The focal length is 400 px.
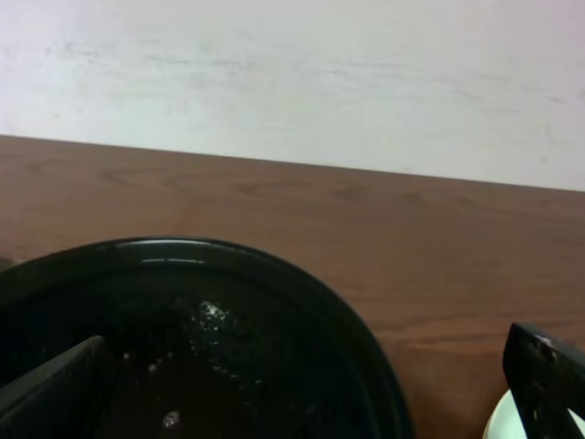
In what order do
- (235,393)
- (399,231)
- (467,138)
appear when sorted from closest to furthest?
(235,393)
(399,231)
(467,138)

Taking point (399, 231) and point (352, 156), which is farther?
point (352, 156)

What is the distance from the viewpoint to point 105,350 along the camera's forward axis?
0.094 m

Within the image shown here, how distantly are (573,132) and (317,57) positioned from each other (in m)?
0.376

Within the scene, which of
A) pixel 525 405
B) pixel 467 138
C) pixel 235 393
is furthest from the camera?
pixel 467 138

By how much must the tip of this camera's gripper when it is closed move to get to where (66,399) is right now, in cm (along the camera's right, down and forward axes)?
(-4.6, 0.1, -1.6)

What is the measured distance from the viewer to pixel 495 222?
491mm

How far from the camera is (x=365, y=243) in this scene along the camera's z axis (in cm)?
43.7

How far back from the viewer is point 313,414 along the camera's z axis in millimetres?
257

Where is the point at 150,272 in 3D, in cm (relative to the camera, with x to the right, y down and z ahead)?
(-12.9, 4.8, 36.1)

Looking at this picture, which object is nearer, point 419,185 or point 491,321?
point 491,321

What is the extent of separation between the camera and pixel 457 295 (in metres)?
0.369

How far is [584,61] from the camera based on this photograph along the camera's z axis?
503 mm

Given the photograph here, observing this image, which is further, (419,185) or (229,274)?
(419,185)

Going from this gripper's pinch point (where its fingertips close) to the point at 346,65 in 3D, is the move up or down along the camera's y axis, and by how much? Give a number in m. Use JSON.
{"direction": "up", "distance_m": 0.244}

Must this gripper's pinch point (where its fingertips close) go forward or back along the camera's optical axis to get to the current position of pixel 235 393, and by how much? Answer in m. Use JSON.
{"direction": "forward", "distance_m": 0.173}

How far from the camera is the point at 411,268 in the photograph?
15.76 inches

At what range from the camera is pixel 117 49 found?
559 millimetres

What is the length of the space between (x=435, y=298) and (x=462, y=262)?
74 millimetres

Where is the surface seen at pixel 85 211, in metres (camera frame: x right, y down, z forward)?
(-0.240, -0.009, 0.461)

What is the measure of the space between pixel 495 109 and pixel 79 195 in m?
0.563

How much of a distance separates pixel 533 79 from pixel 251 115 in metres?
0.389

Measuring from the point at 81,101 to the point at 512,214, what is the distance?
0.643 m

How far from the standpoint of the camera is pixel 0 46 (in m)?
0.578

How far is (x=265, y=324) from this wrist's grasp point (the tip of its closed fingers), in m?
0.232

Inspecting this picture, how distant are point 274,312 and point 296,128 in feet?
1.098

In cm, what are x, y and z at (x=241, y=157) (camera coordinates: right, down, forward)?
(-7.9, -9.6, 62.1)
